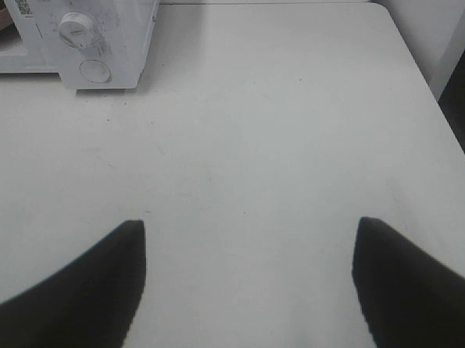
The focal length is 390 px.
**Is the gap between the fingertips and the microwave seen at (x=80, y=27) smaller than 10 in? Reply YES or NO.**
NO

